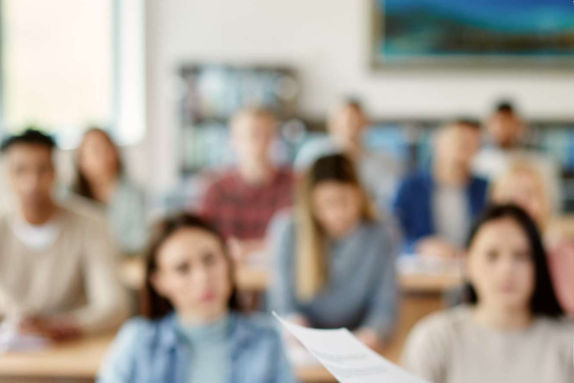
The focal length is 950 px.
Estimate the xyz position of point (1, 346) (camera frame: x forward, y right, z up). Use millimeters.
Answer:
(3612, -1062, -579)

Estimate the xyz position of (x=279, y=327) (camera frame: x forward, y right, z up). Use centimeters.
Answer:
(330, -3, -47)

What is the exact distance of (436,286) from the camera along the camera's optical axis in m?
4.55

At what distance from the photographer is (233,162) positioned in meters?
7.89

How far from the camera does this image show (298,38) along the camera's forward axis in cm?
803

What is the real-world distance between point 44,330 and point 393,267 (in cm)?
142

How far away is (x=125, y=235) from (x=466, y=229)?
2063 mm

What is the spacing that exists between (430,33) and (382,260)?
14.1 ft

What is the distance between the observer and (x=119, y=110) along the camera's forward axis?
820 centimetres

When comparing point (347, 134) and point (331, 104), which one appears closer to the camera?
point (347, 134)

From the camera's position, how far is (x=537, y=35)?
7.84m

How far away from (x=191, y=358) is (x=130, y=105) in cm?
577

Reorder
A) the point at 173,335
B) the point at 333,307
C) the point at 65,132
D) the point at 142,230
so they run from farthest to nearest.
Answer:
the point at 65,132 → the point at 142,230 → the point at 333,307 → the point at 173,335

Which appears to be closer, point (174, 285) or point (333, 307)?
point (174, 285)

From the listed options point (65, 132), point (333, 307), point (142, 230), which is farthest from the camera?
point (65, 132)

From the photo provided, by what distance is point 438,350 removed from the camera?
107 inches

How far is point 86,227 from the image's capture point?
162 inches

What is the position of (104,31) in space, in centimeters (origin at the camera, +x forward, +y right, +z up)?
(804, -149, 130)

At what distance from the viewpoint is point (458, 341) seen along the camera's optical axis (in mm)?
2729

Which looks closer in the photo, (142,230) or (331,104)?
(142,230)

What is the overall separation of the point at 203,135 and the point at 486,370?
18.3 ft

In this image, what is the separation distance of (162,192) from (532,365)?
519 cm

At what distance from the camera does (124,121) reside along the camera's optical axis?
26.9 feet
